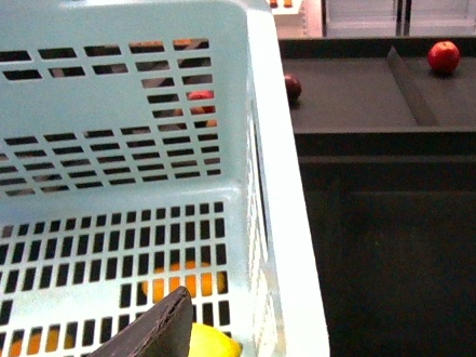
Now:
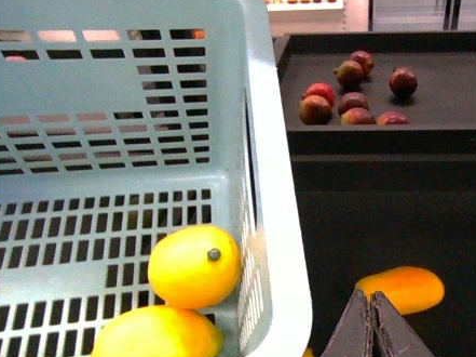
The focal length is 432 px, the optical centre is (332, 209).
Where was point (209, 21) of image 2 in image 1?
[213, 30]
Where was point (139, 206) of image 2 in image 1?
[151, 222]
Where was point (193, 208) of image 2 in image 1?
[206, 222]
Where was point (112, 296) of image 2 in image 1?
[126, 317]
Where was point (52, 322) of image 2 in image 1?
[66, 346]
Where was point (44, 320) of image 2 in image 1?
[59, 344]
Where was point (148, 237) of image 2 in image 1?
[161, 254]
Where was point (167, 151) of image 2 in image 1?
[177, 165]
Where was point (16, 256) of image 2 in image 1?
[30, 279]
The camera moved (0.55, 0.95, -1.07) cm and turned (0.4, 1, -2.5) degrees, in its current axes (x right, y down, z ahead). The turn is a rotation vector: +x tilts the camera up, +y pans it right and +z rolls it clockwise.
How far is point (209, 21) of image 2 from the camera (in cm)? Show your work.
Match in image 1: (213, 30)
Lens distortion: small
With the camera's turn undone = (213, 30) rotated by (-0.4, -1, 2.5) degrees = (213, 27)
Parallax in y = 27 - 21 = 6 px, too small to triangulate
Estimated depth ~ 30.7 cm
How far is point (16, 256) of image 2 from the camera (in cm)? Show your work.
Match in image 1: (30, 279)
Lens distortion: small
With the camera's turn undone = (30, 279) rotated by (-0.4, -1, 2.5) degrees = (15, 269)
Parallax in y = 269 - 256 = 13 px
Pixels from centre = 269 - 209 = 60 px
Depth = (focal length * move down - pixels from centre * move ahead) / parallax = (432 * 0.95 - 60 * (-1.07)) / 13 = (410.4 - (-64.2)) / 13 = 474.6 / 13 = 36.5 cm
